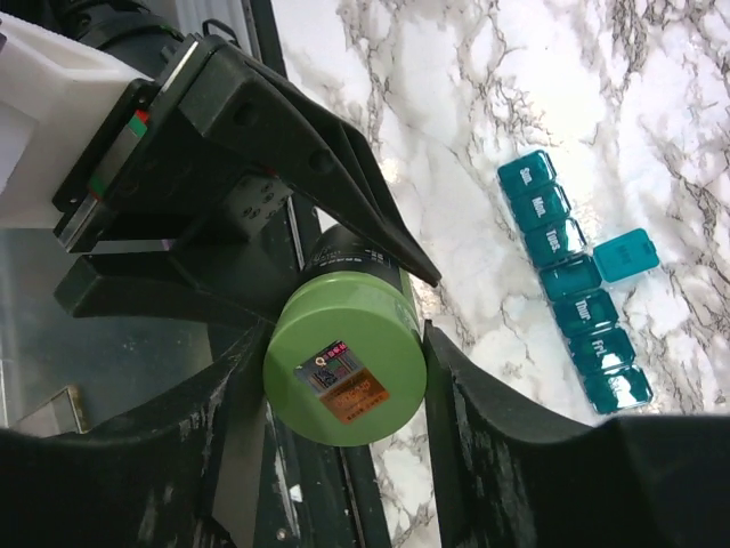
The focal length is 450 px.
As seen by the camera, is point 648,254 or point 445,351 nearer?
point 445,351

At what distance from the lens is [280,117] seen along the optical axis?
130 mm

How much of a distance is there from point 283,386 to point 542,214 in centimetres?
27.4

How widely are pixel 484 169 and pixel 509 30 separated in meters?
0.123

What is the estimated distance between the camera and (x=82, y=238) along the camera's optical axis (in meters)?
0.144

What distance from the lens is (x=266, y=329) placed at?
0.141 metres

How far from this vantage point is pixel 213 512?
0.250 ft

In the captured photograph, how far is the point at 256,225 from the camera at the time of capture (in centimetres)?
21.3

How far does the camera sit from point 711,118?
323mm

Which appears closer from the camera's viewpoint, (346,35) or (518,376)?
(518,376)

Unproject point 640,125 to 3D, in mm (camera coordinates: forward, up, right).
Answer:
(340, 116, 209)

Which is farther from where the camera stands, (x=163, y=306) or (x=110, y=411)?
(x=110, y=411)

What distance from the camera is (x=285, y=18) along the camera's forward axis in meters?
0.479

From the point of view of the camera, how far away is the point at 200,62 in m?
0.118

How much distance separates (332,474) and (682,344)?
1.030ft

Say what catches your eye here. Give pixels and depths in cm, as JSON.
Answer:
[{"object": "pill organizer", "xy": [567, 277], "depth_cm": 33.4}]

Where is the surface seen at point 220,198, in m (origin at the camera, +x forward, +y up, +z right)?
(0.173, 0.030, -0.057)

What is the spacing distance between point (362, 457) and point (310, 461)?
5.5 cm
